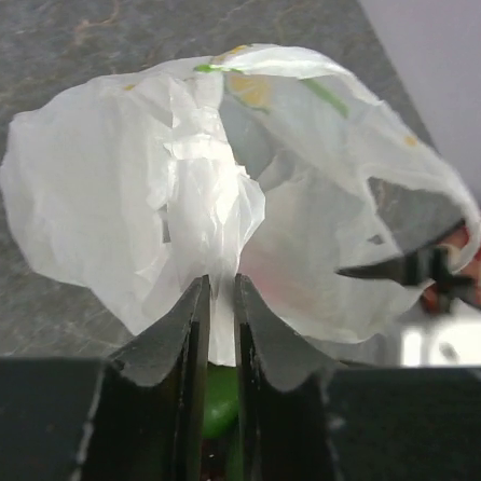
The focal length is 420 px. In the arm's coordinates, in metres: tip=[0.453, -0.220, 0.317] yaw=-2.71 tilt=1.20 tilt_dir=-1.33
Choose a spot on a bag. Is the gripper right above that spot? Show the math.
Bag: pixel (220, 143)
Spot straight below the gripper: (216, 286)
Gap right in the picture ≈ -0.003 m
Gap up in the picture ≈ 0.052 m
Picture right, in the arm's axes = (cos(yaw), sin(yaw)) = (cos(-2.71), sin(-2.71)) = (-0.908, -0.418)
Picture up, in the arm's axes = (-sin(yaw), cos(yaw)) = (0.418, -0.908)
Move = gap right * picture right + gap up * picture up = -0.003 * (-0.908, -0.418) + 0.052 * (0.418, -0.908) = (0.024, -0.046) m
Goal = tip + move = (0.453, -0.220) + (0.024, -0.046) = (0.477, -0.266) m
Distance to move = sqrt(0.024^2 + (-0.046)^2) = 0.052 m
Lined up (within 0.02 m)? 0.052 >= 0.02, so no
